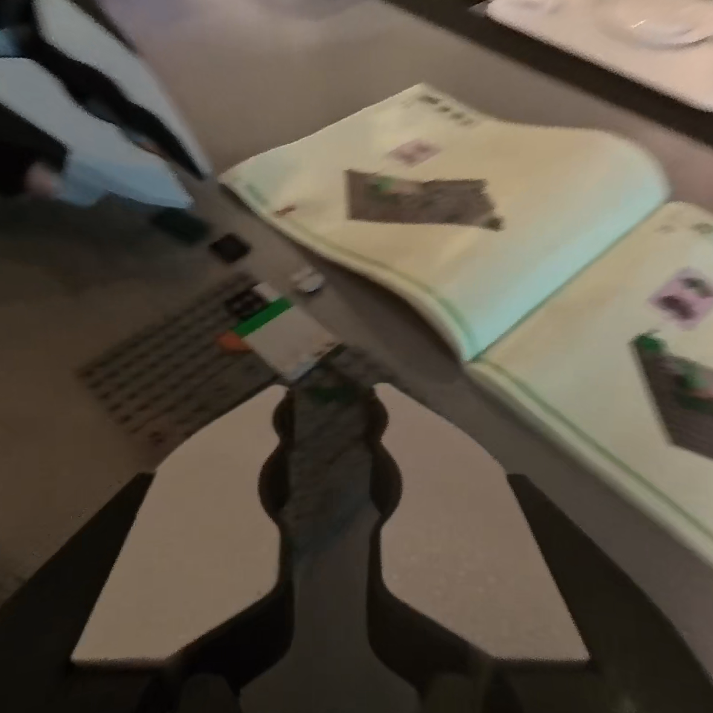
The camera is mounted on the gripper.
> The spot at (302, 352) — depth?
That's 0.217 metres.
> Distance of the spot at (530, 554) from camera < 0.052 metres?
no
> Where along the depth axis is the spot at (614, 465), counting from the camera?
Around 0.195 metres.
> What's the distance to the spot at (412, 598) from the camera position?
About 0.067 metres.
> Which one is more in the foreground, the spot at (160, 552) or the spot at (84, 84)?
The spot at (160, 552), it seems.
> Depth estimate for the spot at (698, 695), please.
Depth: 0.056 metres.
